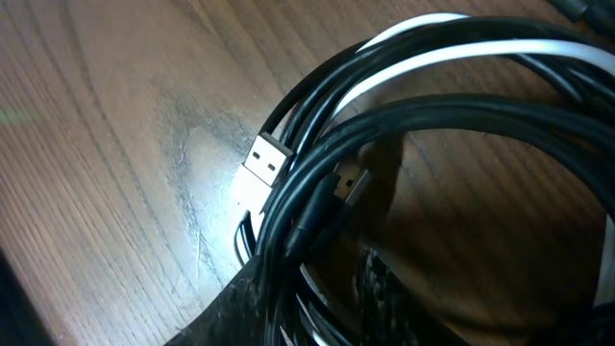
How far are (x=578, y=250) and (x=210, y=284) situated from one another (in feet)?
0.46

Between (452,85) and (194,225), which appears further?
(194,225)

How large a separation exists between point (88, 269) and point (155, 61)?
0.397 feet

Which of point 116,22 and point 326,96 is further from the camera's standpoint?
point 116,22

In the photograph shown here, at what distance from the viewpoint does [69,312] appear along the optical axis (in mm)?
181

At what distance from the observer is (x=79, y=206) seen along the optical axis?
170mm

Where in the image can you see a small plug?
[351,183]

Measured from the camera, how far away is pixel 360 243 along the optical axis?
4.70 inches

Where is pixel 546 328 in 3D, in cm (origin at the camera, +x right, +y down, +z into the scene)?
(7.9, 5.2, 10.2)

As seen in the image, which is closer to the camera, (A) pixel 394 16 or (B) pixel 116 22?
(A) pixel 394 16

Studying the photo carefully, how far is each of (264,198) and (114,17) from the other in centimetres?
12.6

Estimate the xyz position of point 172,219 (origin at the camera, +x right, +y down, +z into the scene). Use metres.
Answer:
(-0.063, 0.023, 0.149)

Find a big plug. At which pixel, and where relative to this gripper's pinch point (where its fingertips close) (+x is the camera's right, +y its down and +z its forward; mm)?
(261, 163), offset (-12, -37, -3)

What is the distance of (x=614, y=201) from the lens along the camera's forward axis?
0.257ft

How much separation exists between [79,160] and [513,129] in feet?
0.64

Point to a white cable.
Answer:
(452, 58)

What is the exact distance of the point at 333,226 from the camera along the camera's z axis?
9.4 centimetres

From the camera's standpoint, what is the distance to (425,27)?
0.302 feet

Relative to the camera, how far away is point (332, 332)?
0.10 metres

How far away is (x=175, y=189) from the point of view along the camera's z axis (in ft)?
0.48
